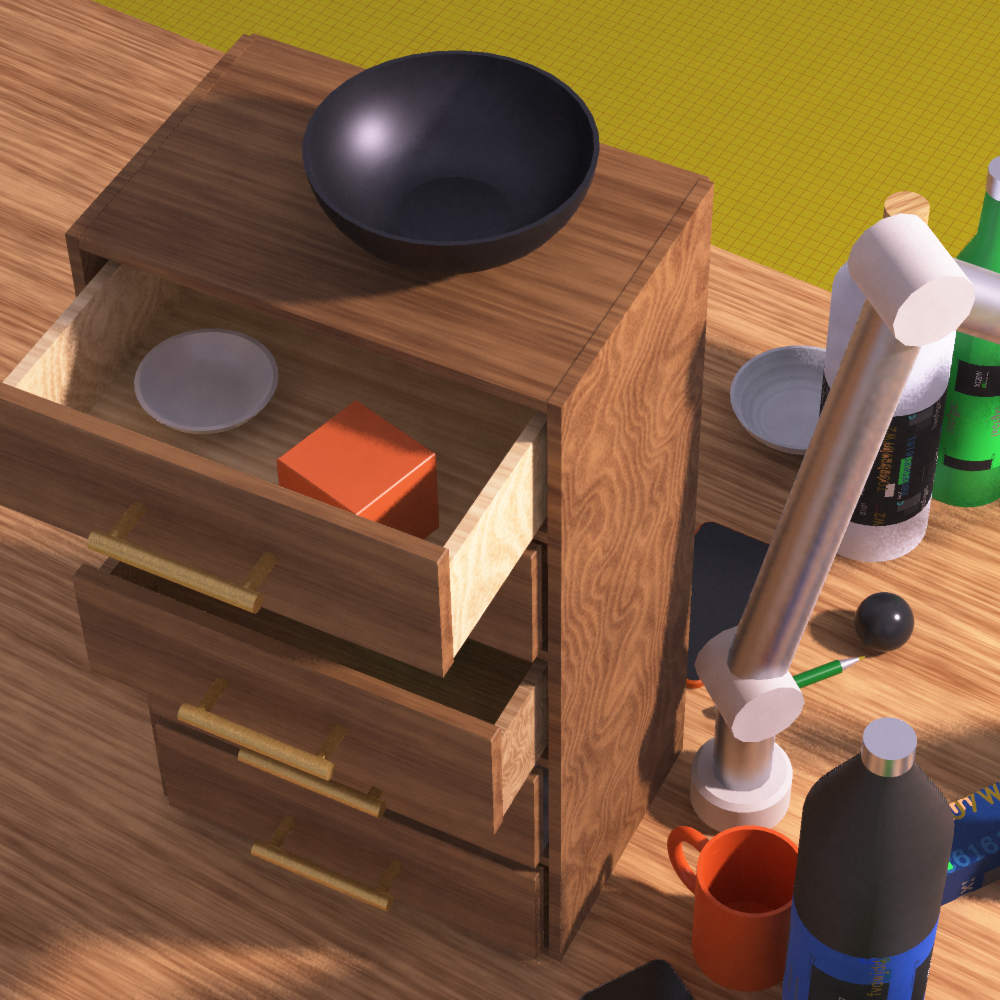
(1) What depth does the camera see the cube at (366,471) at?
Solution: around 4.8 ft
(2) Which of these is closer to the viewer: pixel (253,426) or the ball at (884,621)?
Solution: pixel (253,426)
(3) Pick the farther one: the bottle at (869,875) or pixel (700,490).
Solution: pixel (700,490)
